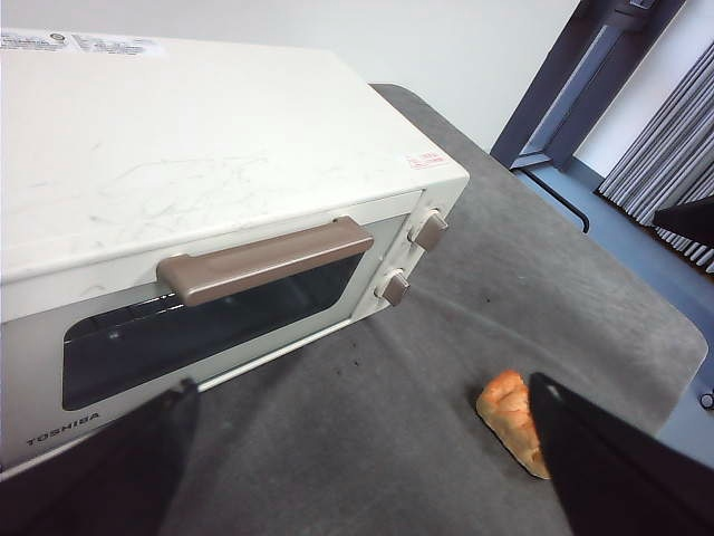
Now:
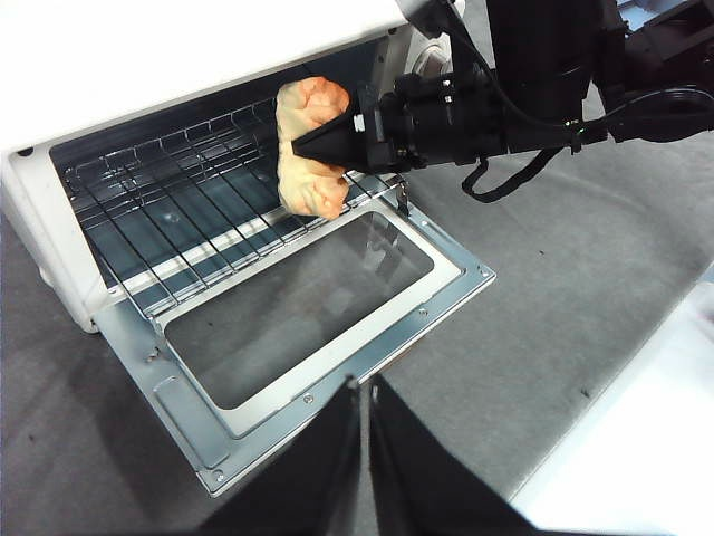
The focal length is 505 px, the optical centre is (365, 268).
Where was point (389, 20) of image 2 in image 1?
[403, 189]
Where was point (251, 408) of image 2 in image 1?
out of view
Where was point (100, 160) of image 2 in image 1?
hidden
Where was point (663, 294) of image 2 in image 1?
hidden
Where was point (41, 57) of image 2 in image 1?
[40, 171]
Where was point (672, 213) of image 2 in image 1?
[611, 391]
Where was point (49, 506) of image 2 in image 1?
out of view
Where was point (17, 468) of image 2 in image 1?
out of view
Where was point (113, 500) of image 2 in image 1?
out of view
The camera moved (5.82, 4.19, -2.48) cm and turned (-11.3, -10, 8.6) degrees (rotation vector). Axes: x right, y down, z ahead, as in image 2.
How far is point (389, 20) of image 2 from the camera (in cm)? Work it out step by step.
Same point in image 1: (403, 189)
Lens distortion: small
Corrected for the turn = (403, 189) rotated by (11.3, 10, -8.6) degrees = (477, 66)
Disparity in x = 477 - 389 = 88 px
Pixels from centre = 477 - 365 = 112 px
Depth = (focal length * move right - pixels from centre * move ahead) / disparity = (505 * 5.82 - 112 * (-2.48)) / 88 = (2939.1 - (-277.76)) / 88 = 3216.86 / 88 = 36.6 cm
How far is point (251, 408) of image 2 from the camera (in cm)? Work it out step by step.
Same point in image 1: out of view, so can't triangulate
Depth ~ 34.7 cm
